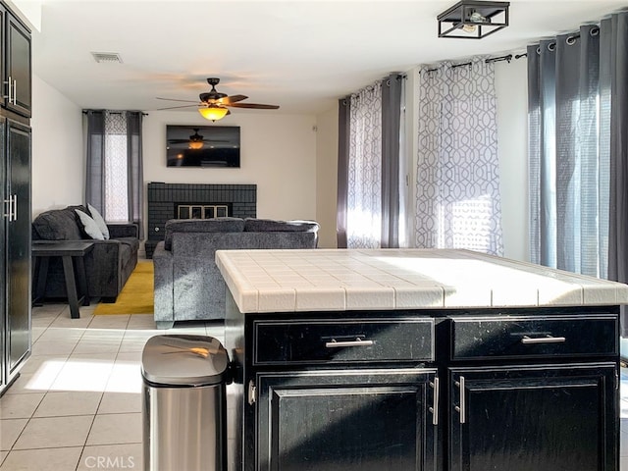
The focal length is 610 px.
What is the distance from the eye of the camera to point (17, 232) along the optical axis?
3293mm

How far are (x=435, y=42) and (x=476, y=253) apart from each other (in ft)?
10.5

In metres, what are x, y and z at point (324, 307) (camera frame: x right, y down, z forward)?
(0.02, 0.17, 1.42)

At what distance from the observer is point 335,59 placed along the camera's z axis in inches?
225

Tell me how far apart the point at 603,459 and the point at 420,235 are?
14.7ft

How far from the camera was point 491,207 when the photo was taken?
555 cm

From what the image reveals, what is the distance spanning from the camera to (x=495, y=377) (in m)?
1.52

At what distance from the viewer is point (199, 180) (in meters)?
9.76

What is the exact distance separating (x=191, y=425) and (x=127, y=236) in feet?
23.0

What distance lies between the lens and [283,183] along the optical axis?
1000cm

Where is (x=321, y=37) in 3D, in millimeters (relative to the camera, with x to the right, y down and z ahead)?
(59, -1592, 4898)

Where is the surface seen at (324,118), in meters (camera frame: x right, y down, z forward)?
(0.16, -1.84, 9.53)

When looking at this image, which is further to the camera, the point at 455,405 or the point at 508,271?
the point at 508,271

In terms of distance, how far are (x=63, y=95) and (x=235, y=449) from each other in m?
7.14

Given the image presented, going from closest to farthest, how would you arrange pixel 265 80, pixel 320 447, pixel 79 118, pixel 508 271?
pixel 320 447 < pixel 508 271 < pixel 265 80 < pixel 79 118

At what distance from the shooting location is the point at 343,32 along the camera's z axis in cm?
477

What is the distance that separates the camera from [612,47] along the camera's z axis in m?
4.02

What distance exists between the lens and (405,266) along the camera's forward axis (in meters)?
1.92

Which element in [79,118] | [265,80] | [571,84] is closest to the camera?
[571,84]

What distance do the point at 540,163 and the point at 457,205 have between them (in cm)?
105

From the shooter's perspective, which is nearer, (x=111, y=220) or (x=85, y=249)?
(x=85, y=249)

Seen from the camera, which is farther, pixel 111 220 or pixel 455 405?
pixel 111 220

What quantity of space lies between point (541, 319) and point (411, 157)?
487 cm
